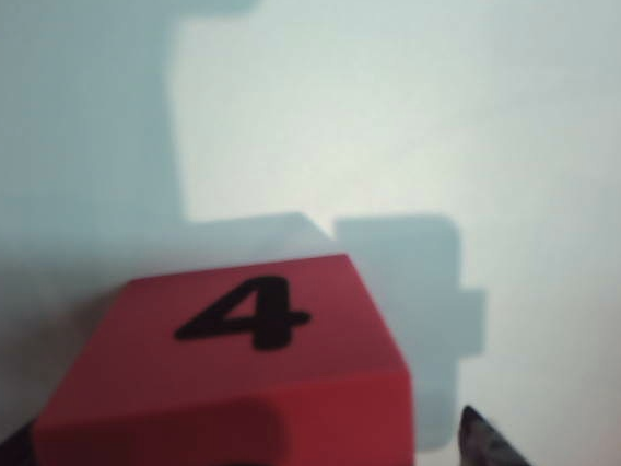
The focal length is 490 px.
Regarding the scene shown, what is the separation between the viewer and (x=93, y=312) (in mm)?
115

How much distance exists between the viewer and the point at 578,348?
13.2cm

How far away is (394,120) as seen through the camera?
0.111 metres

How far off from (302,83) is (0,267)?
0.078 m

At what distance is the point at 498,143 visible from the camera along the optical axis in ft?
0.376

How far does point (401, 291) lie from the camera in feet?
0.401

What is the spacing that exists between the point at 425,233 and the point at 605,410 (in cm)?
7.6

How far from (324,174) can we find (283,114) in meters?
0.016

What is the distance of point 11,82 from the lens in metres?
0.100

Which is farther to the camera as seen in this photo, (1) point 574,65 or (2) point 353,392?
(1) point 574,65

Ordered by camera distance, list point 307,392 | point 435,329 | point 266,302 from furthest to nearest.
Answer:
1. point 435,329
2. point 266,302
3. point 307,392

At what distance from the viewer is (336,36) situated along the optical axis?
10.5 centimetres

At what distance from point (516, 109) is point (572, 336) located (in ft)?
0.203

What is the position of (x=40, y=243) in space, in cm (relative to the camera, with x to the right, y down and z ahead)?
(-5.9, 0.2, 11.0)

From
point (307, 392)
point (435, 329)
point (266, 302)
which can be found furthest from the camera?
point (435, 329)

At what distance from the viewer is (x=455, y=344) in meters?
0.128

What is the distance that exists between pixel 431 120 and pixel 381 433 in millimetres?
69

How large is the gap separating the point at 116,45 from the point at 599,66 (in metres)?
0.106

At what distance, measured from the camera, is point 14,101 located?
0.101 m

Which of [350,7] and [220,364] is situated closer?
[220,364]

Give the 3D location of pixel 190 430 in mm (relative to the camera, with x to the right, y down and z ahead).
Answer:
(-16, 27, 69)

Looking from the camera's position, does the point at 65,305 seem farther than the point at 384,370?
Yes

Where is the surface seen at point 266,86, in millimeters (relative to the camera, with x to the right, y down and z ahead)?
(-9, -31, 106)
